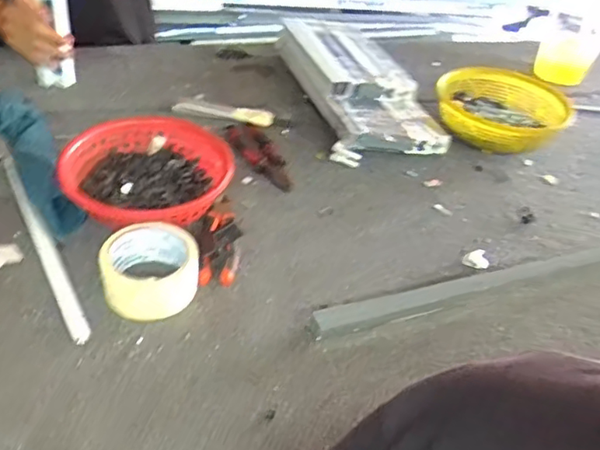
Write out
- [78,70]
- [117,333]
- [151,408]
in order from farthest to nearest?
[78,70]
[117,333]
[151,408]

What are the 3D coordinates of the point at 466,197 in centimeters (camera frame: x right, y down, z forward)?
(22.8, -3.7, 82.8)

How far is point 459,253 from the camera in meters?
0.730

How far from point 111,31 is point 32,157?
461 mm

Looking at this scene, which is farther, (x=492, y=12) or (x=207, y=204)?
(x=492, y=12)

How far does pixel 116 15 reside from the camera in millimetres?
1077

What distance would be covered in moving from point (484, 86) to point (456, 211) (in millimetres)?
305

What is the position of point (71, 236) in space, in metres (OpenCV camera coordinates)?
(-0.265, 0.014, 0.660)

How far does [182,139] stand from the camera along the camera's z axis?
0.762 meters

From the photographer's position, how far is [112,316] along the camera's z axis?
58.0 cm

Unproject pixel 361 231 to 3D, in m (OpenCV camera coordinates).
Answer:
(0.075, 0.008, 0.742)

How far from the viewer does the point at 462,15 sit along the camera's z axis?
214.6 centimetres

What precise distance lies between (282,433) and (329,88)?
22.74 inches

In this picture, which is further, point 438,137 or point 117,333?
point 438,137

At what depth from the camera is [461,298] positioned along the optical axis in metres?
0.642

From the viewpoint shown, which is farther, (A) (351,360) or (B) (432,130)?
(B) (432,130)

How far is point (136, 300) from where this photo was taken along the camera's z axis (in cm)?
57.4

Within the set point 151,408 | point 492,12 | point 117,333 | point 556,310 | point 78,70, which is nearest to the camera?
point 151,408

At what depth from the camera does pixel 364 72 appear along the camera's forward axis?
97.6 centimetres

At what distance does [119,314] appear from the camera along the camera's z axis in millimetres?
581

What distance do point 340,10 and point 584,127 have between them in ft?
3.731

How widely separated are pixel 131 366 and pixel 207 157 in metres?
0.312

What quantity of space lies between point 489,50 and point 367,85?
44.8cm
